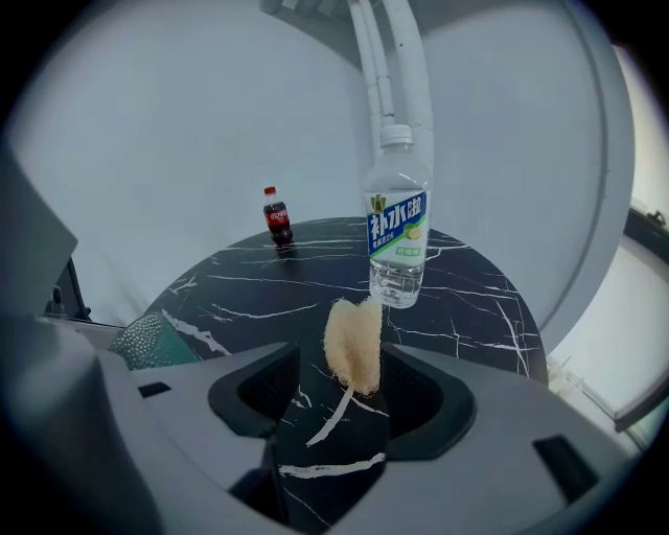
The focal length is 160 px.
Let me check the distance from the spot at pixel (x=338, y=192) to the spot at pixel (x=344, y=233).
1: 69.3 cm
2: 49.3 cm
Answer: 2
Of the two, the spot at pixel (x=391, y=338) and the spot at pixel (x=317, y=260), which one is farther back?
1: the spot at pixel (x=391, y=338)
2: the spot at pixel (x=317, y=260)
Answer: 2
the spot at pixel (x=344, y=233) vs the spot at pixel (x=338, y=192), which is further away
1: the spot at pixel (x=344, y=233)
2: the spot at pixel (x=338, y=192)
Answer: 2
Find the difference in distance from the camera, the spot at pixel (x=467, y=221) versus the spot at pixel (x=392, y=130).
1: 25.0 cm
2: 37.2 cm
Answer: 2
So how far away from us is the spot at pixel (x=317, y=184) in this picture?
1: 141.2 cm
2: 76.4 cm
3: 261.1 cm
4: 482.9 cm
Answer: 2
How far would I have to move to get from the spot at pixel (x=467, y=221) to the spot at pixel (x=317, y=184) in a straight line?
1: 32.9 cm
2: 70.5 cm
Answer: 2
